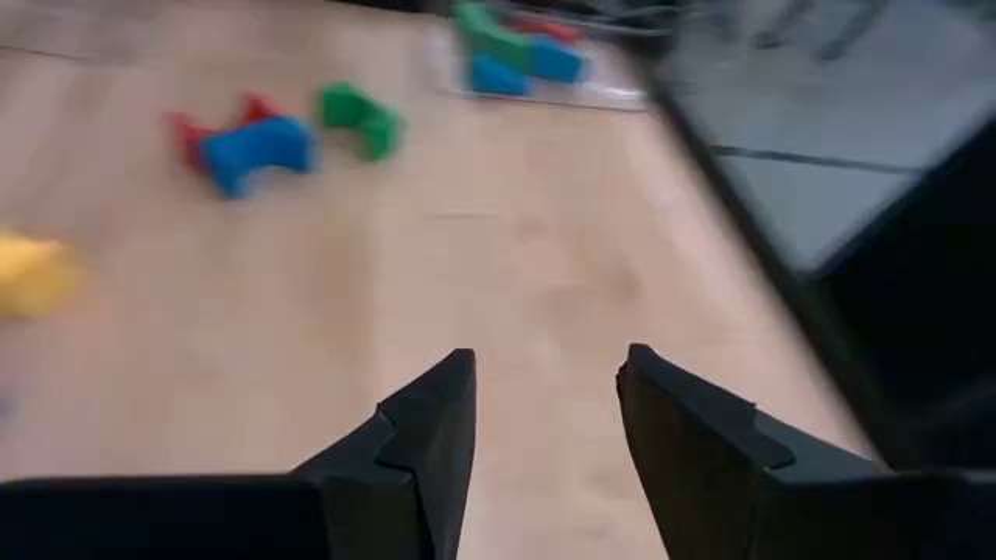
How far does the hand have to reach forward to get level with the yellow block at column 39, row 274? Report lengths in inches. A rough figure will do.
5 in

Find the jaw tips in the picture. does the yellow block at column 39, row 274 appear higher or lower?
higher

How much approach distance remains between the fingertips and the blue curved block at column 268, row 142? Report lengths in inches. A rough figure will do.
10 in

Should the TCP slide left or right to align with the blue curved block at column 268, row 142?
left

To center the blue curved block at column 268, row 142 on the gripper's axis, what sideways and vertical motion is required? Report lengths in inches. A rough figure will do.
6 in to the left, then 1 in up

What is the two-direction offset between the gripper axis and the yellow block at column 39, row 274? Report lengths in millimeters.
235 mm to the left, then 26 mm down

